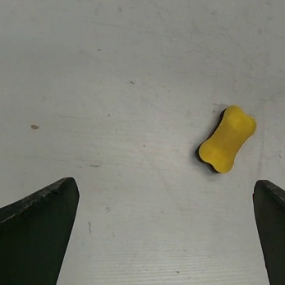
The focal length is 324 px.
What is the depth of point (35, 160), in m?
0.304
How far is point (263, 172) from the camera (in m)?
0.366
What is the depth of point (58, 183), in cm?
13.6
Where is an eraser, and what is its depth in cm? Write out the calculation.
Location: (227, 139)
Endpoints: (209, 166), (245, 113)
Span in pixels = sqrt((245 - 209)^2 + (166 - 113)^2) = 64 px
Real span: about 7.1 cm
Depth = focal length * real span / span in pixels = 324 * 7.1 / 64 = 35.9 cm
